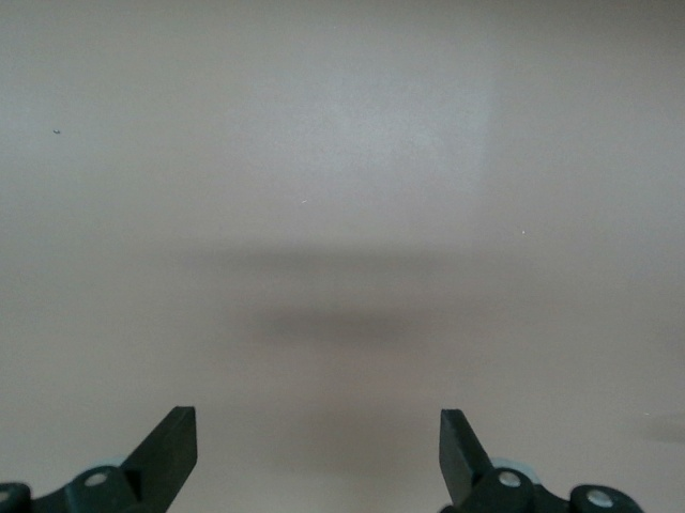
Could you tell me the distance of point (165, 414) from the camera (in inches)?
22.47

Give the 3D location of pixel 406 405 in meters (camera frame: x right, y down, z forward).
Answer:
(0.082, 0.196, 0.561)

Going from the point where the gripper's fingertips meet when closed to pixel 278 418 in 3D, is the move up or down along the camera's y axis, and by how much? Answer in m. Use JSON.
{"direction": "down", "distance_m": 0.154}

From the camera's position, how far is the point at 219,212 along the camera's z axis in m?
0.522

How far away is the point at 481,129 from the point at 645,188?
0.714 ft

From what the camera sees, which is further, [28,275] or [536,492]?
[28,275]

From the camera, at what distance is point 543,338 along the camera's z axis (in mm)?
541

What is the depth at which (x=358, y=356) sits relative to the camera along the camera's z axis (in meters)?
0.551

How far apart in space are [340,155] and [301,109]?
0.072m

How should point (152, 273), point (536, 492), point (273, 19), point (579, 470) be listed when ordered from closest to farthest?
1. point (536, 492)
2. point (273, 19)
3. point (152, 273)
4. point (579, 470)

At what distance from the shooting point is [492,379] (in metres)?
0.552

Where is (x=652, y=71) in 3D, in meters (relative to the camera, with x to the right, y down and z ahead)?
(0.359, -0.223, 0.482)

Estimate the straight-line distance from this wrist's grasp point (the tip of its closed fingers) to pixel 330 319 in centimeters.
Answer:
37.9

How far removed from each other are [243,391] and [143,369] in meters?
0.139

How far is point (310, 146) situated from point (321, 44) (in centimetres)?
11.9

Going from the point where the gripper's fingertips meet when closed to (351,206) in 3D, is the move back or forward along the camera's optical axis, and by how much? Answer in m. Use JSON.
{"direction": "forward", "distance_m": 0.353}

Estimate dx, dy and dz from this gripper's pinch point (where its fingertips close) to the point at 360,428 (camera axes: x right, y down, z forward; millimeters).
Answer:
(30, 167, 404)

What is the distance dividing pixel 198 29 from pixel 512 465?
693 mm

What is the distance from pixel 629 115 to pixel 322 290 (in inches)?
16.85

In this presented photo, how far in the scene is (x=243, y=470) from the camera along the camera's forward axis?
0.583 m

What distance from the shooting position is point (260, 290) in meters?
0.538

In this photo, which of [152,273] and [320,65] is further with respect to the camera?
[152,273]

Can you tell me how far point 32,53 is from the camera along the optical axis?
49.4 cm

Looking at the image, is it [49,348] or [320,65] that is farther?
[49,348]

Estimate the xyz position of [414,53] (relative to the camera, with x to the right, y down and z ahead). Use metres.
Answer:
(0.081, -0.244, 0.485)

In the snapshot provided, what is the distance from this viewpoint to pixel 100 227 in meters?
0.528

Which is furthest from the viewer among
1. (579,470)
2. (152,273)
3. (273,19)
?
(579,470)
